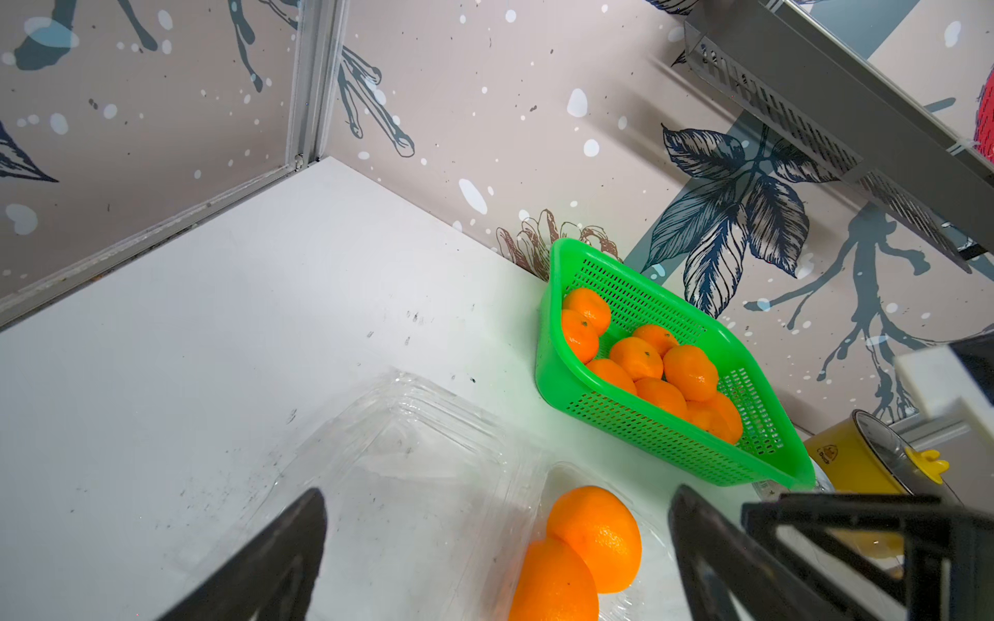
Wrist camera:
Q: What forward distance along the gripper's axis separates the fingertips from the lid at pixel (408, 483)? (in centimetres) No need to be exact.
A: 13 centimetres
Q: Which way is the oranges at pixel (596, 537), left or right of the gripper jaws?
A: right
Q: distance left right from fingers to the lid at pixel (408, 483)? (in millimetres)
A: left: 72 millimetres
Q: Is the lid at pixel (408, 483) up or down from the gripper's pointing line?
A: down
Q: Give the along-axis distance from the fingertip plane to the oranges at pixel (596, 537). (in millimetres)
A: 99 millimetres
